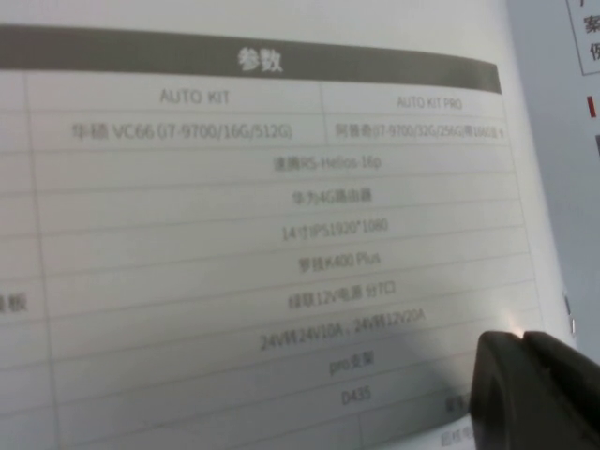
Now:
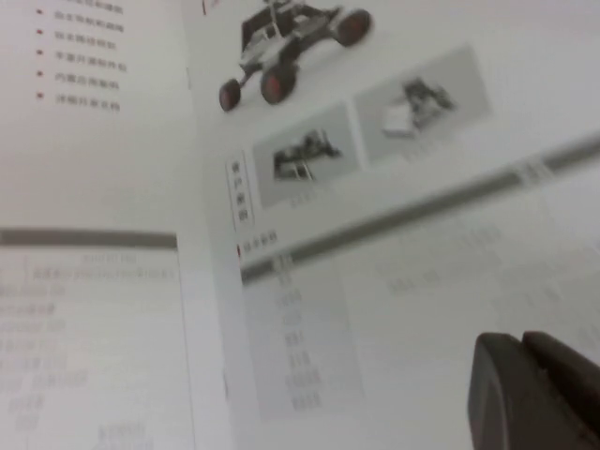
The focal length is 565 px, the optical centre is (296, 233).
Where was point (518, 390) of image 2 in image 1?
on the gripper
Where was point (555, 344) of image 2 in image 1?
on the gripper
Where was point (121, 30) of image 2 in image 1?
out of view
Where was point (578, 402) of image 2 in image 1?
on the gripper
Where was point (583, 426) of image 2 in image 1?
on the gripper
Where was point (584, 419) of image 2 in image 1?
on the gripper
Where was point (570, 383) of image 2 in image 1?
on the gripper
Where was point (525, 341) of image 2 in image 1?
on the gripper
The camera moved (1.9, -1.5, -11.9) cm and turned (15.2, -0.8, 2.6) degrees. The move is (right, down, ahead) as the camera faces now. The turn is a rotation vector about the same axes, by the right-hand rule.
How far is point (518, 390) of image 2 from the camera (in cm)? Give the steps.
Match in image 1: it moves with the camera, so can't triangulate
Depth ≈ 8.7 cm
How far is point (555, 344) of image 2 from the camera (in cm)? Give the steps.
Match in image 1: it moves with the camera, so can't triangulate
Depth ≈ 10.4 cm
